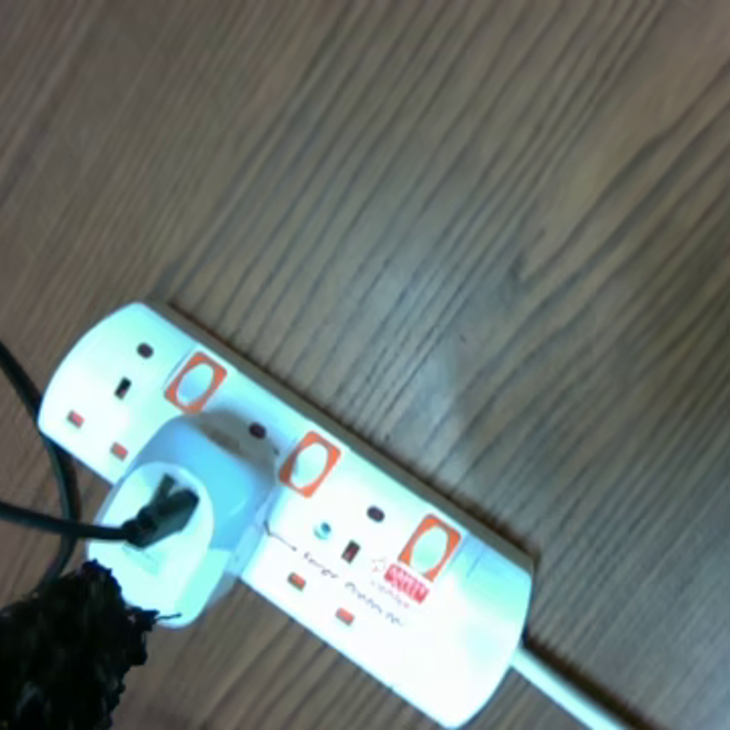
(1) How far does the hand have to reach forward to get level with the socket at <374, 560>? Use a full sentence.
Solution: Along where the gripper points, the separation between its tips and the socket at <374, 560> is 11.6cm.
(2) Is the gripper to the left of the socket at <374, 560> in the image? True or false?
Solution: False
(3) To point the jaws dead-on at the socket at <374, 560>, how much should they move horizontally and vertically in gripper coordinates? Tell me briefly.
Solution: You'd move 3.2cm to the left and 9.4cm down.
